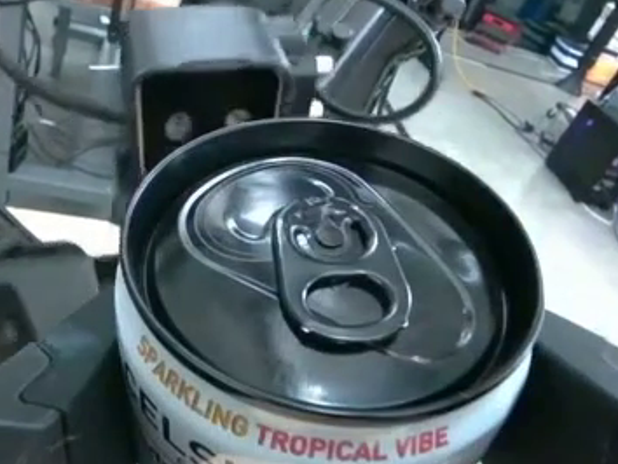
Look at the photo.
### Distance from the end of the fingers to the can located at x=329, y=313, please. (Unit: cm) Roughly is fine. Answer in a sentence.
Measured from the fingertips, the can located at x=329, y=313 is 4cm away.

